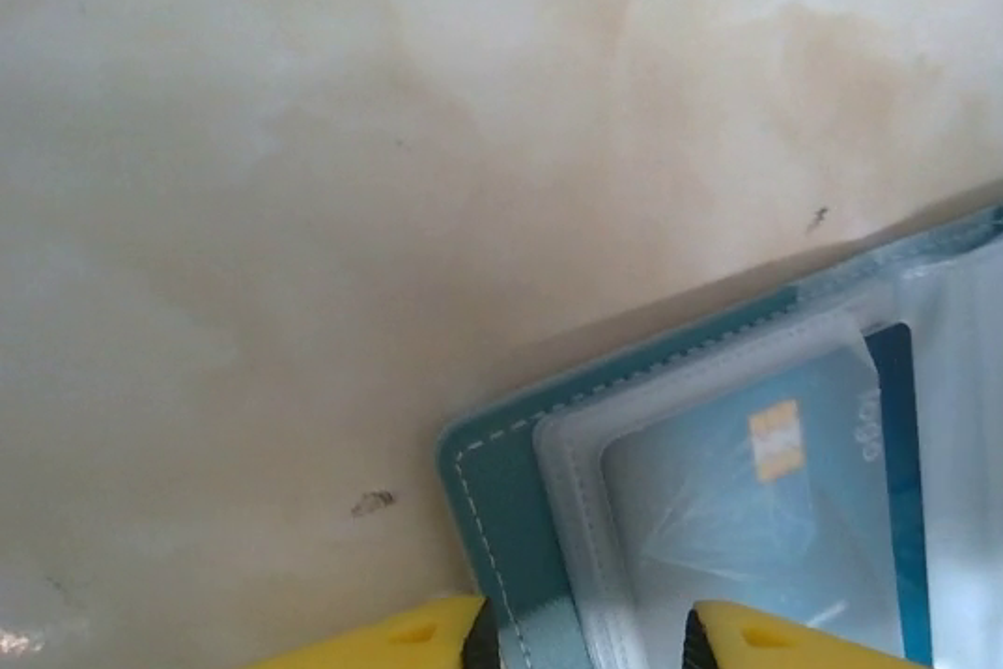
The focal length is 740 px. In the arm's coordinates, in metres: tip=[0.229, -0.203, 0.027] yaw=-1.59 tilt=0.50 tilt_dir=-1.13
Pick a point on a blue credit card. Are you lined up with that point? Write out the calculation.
Blue credit card: pixel (766, 509)
Spot straight below the gripper: (564, 599)
Gap right in the picture ~ 0.032 m
Gap up in the picture ~ 0.009 m
Picture right, in the arm's axes = (cos(yaw), sin(yaw)) = (cos(-1.59), sin(-1.59)) = (-0.019, -1.000)
Picture up, in the arm's axes = (-sin(yaw), cos(yaw)) = (1.000, -0.019)
Move = gap right * picture right + gap up * picture up = 0.032 * (-0.019, -1.000) + 0.009 * (1.000, -0.019) = (0.008, -0.032) m
Goal = tip + move = (0.229, -0.203) + (0.008, -0.032) = (0.237, -0.235) m
Distance to move = sqrt(0.008**2 + (-0.032)**2) = 0.033 m
Lined up (within 0.02 m)? 0.033 >= 0.02, so no
